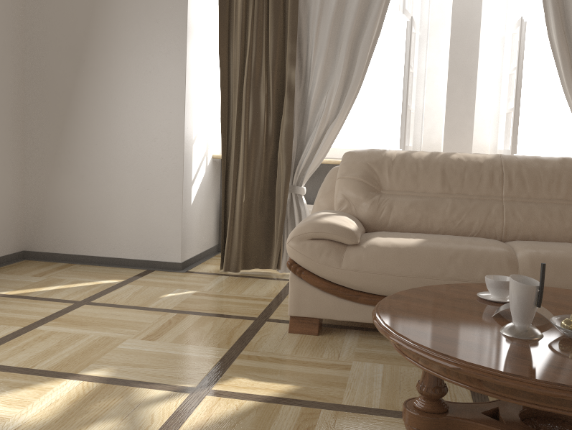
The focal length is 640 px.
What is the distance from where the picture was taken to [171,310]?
339 centimetres

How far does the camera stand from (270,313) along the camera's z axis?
3.40 meters

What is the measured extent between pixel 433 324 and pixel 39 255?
11.5ft

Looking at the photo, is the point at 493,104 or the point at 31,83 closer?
the point at 31,83

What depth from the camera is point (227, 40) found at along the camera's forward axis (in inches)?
170

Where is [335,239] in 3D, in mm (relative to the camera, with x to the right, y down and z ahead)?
(232, 113, 2987)

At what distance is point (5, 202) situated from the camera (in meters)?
4.36

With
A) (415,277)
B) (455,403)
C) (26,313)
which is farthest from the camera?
(26,313)

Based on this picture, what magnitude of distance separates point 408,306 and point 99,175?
9.77 ft

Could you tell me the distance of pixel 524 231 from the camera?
10.8ft

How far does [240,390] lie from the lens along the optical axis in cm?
234

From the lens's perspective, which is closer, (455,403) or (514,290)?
(514,290)

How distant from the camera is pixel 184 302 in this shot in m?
3.57

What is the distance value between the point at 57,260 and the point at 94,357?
2147mm

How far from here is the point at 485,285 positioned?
2453mm

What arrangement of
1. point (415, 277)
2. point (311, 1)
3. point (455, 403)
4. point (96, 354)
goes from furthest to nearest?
point (311, 1)
point (415, 277)
point (96, 354)
point (455, 403)

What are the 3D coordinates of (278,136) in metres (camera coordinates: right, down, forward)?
(-0.05, -0.54, 4.38)

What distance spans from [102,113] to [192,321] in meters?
1.90

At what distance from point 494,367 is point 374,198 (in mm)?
1980

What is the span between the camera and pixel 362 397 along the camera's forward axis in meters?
2.32

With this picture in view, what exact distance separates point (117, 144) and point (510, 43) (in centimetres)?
299

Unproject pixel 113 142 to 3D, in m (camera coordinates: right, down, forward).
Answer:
(-1.19, -0.51, 4.40)

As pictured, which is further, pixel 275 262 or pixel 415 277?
pixel 275 262
